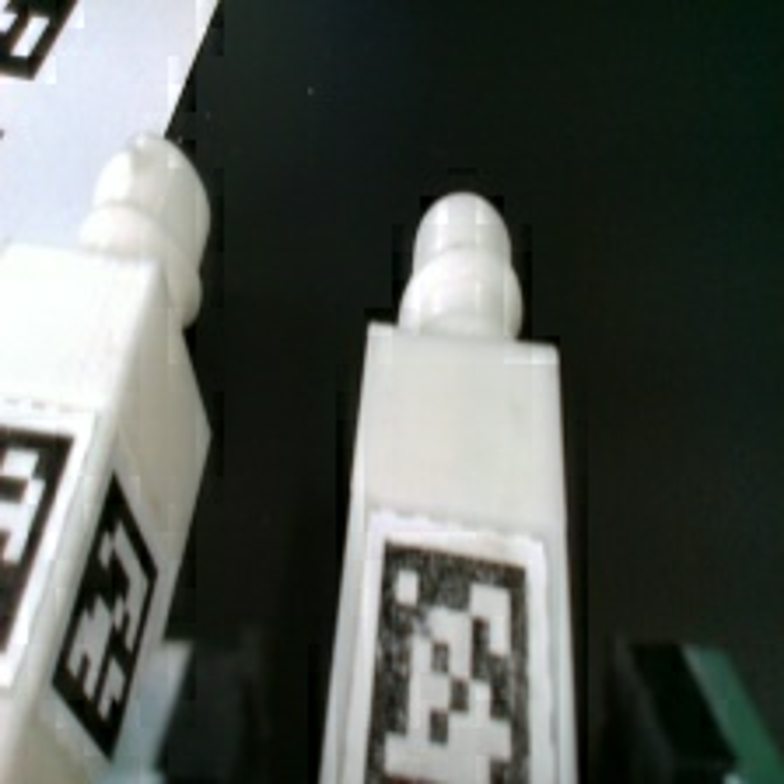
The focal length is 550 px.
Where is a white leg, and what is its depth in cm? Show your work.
Position in the image: (456, 491)
Edges: (351, 488), (565, 488)
Apparent size = 565 - 351 = 214 px
Real size ≈ 3.1 cm
Depth = focal length · real size / apparent size = 550 · 3.1 / 214 = 8.0 cm
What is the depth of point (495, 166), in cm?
14.8
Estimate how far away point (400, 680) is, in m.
0.070
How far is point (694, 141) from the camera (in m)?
0.151
